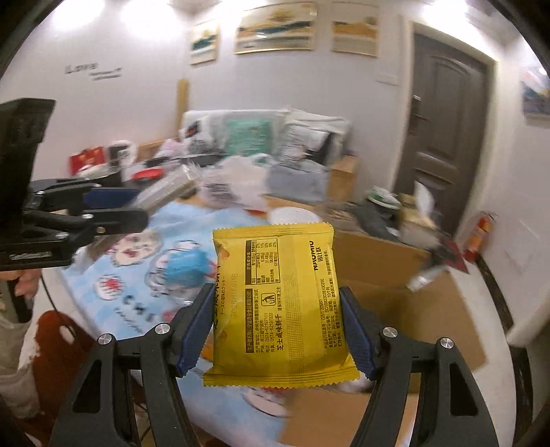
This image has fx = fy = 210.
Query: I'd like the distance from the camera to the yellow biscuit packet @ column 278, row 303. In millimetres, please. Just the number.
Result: 100
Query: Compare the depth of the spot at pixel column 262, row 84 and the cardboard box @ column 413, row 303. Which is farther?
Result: spot at pixel column 262, row 84
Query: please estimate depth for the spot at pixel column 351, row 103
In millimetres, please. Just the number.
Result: 1427
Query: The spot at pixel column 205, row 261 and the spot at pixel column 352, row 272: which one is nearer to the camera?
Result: spot at pixel column 352, row 272
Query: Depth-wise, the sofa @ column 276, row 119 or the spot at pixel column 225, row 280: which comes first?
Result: spot at pixel column 225, row 280
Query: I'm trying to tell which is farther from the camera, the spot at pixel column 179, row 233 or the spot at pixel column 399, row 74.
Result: spot at pixel column 399, row 74
